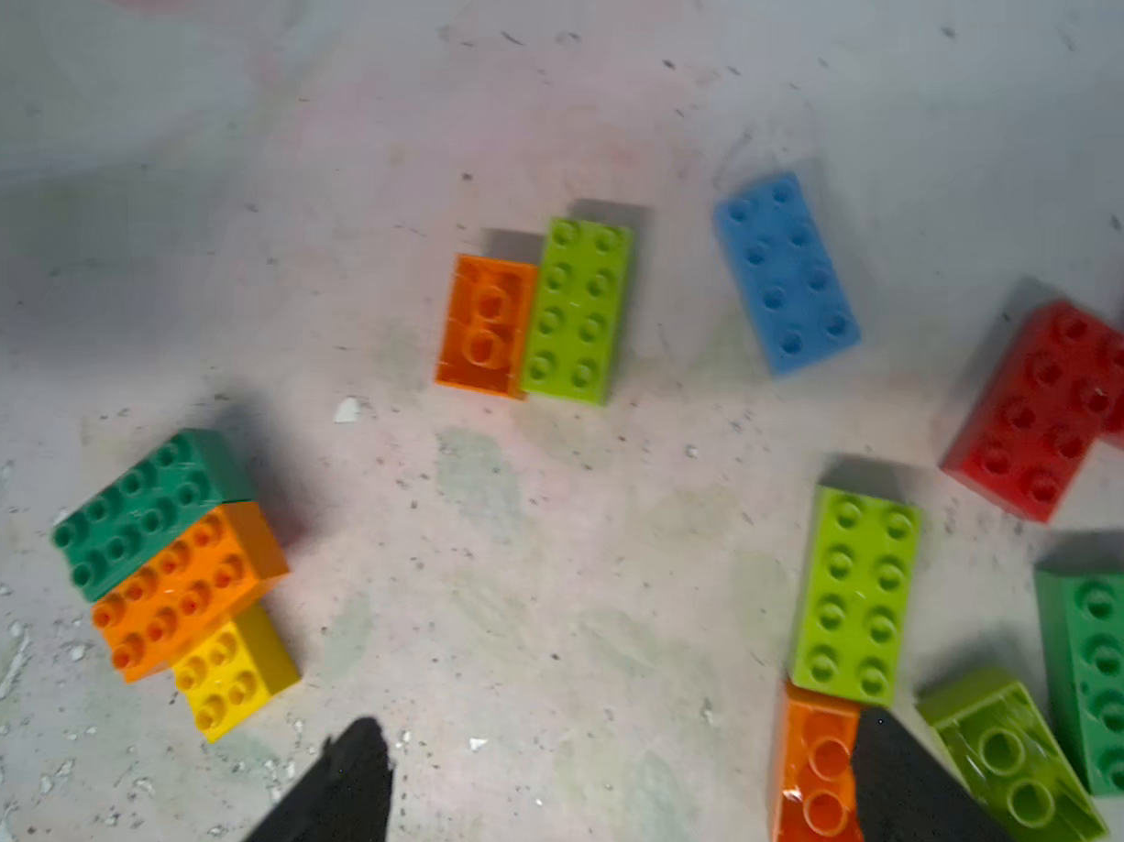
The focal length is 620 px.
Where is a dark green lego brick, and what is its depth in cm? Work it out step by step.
Pixel: (140, 513)
Edge pixels: (68, 562), (231, 455)
Size in the image = √((231 - 68)² + (562 - 455)²) = 195 px
True size ≈ 7.6 cm
Distance = focal length · true size / size in the image = 620 · 7.6 / 195 = 24.2 cm
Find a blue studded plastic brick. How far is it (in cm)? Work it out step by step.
Pixel: (770, 238)
Edge pixels: (749, 190), (819, 360)
Size in the image = √((819 - 749)² + (360 - 190)²) = 184 px
True size ≈ 6.4 cm
Distance = focal length · true size / size in the image = 620 · 6.4 / 184 = 21.6 cm
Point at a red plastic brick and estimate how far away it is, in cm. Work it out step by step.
Pixel: (1069, 368)
Edge pixels: (990, 500), (1098, 319)
Size in the image = √((1098 - 990)² + (500 - 319)²) = 211 px
True size ≈ 6.8 cm
Distance = focal length · true size / size in the image = 620 · 6.8 / 211 = 20.0 cm
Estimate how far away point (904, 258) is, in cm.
23.8
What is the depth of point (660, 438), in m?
0.248
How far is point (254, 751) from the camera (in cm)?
26.4
